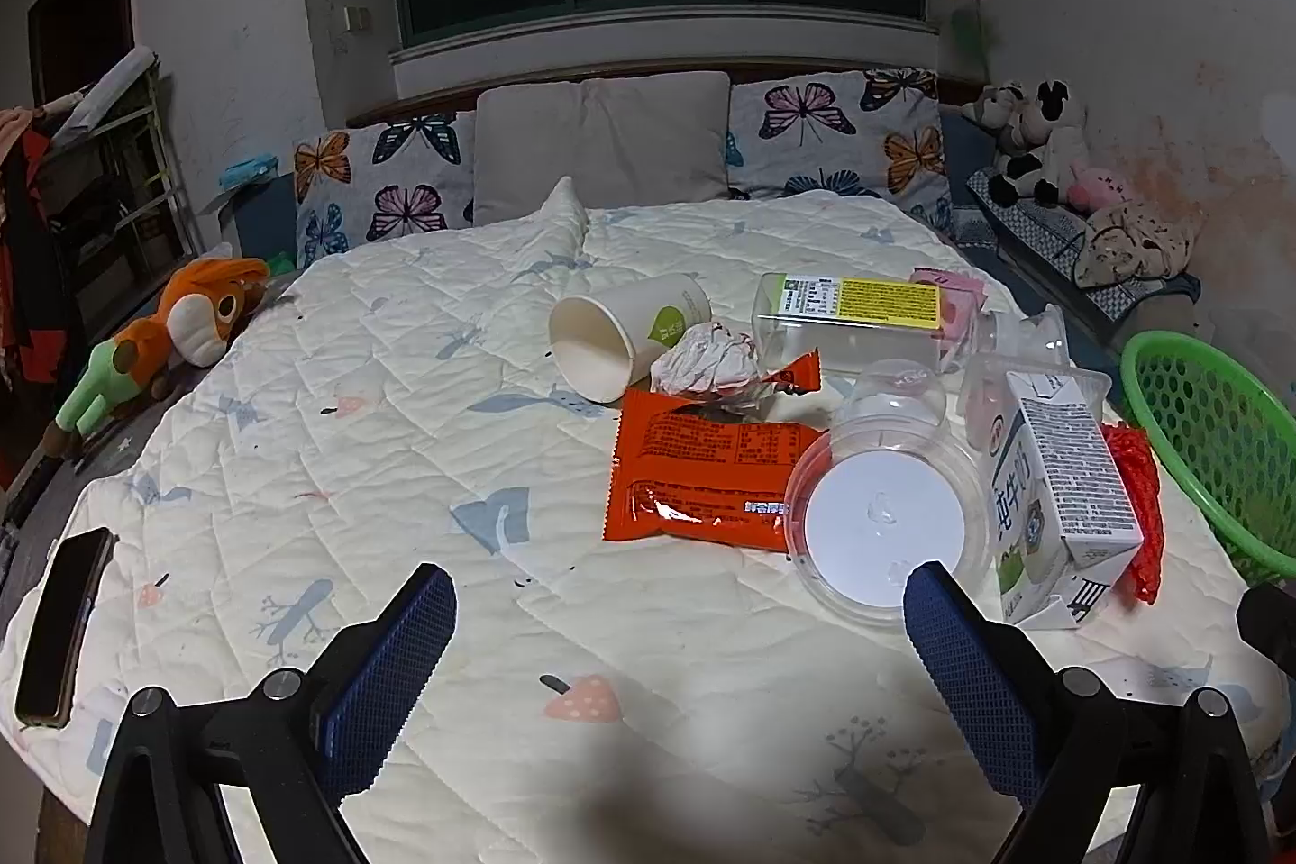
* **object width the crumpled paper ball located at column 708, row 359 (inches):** 2.1
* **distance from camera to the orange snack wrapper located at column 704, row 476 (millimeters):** 253
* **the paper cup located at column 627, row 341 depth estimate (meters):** 0.288
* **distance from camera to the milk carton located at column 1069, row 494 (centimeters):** 16.8
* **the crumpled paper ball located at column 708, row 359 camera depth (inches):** 11.2
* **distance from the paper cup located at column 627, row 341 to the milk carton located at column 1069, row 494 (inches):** 8.7
